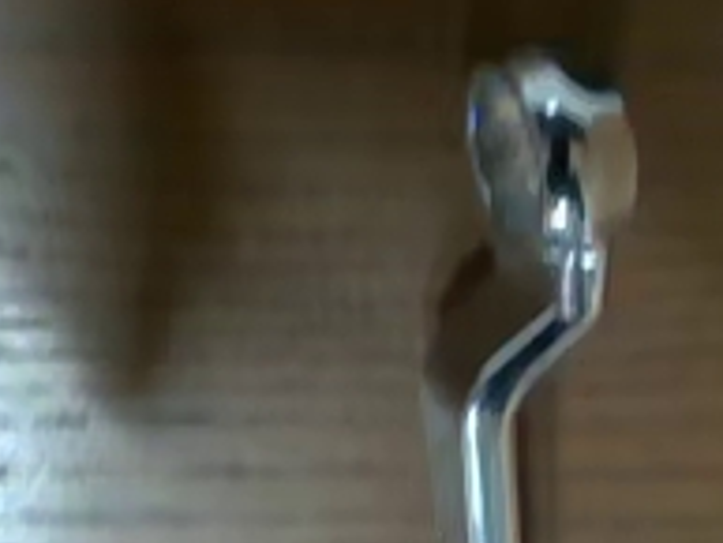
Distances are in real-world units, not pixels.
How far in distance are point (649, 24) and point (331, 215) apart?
34 millimetres

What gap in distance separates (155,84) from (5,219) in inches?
0.75

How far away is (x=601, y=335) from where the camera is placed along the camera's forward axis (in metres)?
0.122

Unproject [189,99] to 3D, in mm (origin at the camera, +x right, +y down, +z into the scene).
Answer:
(-15, -15, 111)

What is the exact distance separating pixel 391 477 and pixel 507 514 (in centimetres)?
1.3

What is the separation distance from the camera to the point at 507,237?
0.113 metres

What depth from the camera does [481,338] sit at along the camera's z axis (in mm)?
116

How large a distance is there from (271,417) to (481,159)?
0.111 feet

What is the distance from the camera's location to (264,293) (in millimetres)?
118

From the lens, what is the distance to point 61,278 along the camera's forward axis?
0.381 feet

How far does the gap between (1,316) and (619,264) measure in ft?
0.197

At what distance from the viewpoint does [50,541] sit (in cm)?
12.7

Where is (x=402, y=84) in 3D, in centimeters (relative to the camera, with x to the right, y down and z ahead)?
(0.4, -1.7, 11.2)

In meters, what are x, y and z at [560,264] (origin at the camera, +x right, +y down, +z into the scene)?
(0.018, 0.000, 0.108)

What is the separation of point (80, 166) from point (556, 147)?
0.141 feet

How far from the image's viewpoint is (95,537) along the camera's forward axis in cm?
12.7

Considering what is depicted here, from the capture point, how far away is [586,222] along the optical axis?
105mm

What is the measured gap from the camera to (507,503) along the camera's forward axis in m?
0.124
